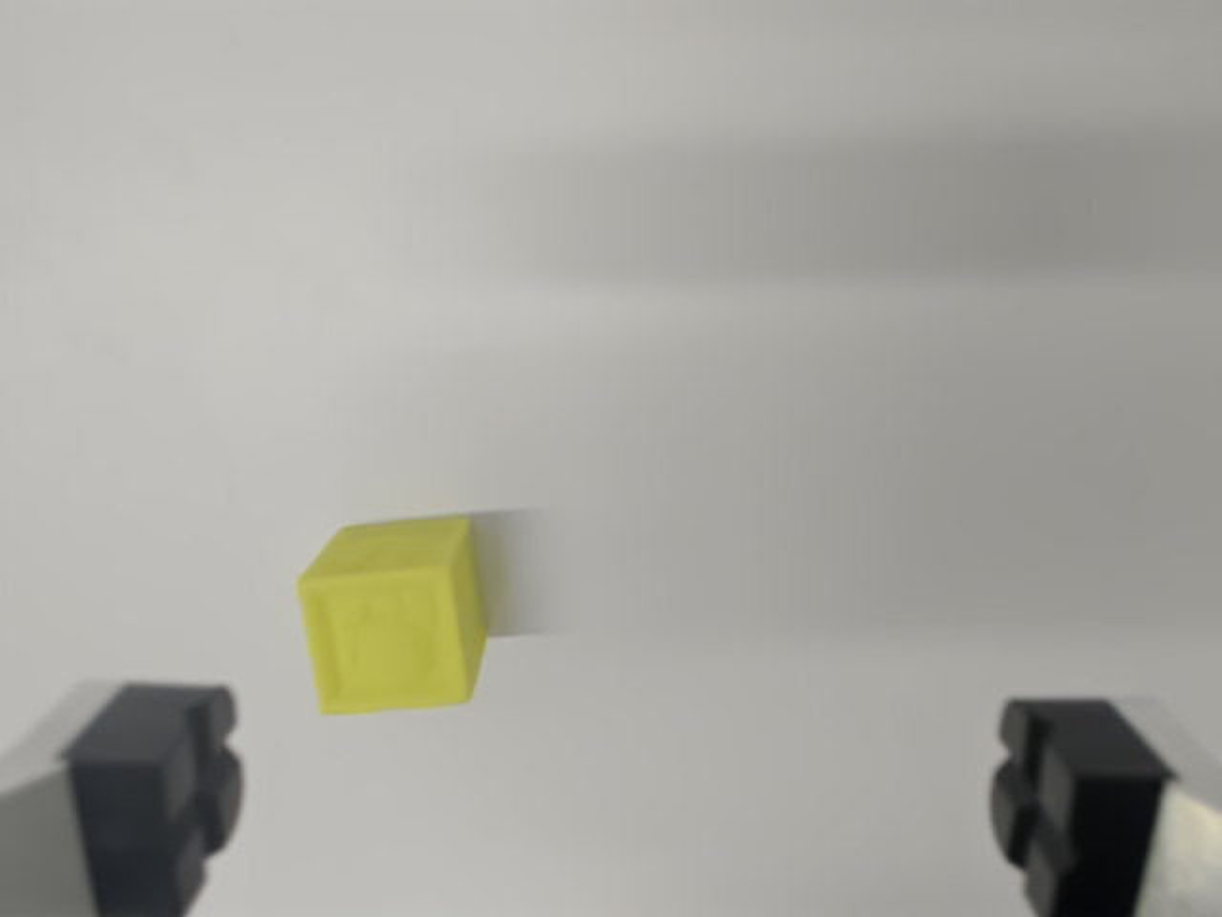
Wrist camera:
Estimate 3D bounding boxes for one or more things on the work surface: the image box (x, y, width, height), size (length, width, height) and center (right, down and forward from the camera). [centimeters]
1. yellow cube: [298, 518, 189, 195], [5.8, 5.8, 4.9], [-8.0, 5.7, 37.4] cm

